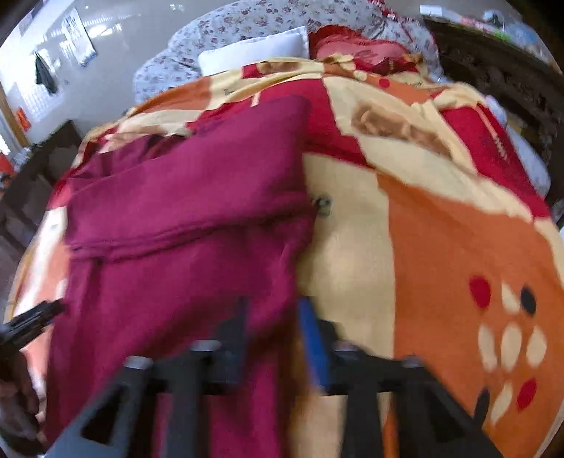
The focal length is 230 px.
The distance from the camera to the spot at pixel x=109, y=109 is 102.9 cm.
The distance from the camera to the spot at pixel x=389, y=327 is 13.3 cm.
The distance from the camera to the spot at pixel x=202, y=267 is 16.8 cm.
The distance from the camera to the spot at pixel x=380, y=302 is 14.3 cm.
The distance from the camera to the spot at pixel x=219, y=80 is 42.6 cm.
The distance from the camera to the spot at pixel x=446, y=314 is 12.8 cm.
